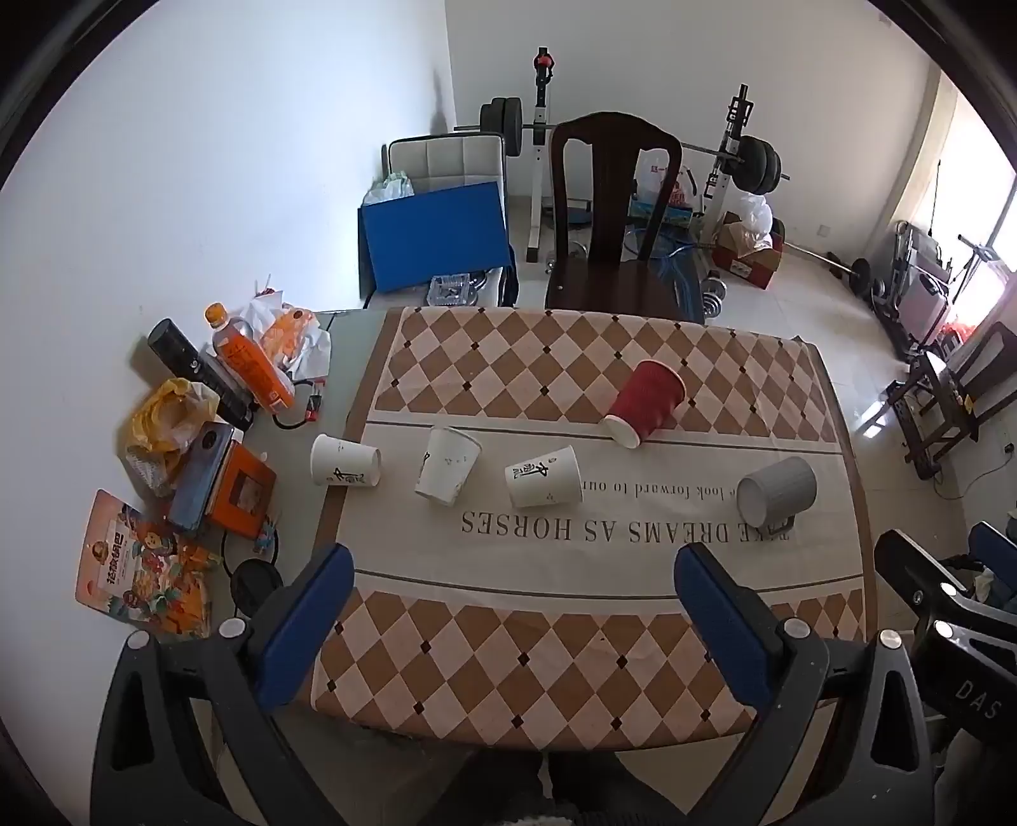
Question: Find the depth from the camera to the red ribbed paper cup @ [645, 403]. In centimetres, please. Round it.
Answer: 51 cm

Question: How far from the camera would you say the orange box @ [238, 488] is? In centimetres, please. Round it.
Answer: 45 cm

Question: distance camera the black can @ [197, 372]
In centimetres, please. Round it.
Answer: 44 cm

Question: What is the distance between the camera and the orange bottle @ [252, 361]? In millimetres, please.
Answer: 489 mm

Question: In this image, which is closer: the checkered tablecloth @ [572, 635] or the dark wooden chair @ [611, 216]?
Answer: the checkered tablecloth

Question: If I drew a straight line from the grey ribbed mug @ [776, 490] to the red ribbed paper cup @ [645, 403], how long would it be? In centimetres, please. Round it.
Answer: 22 cm

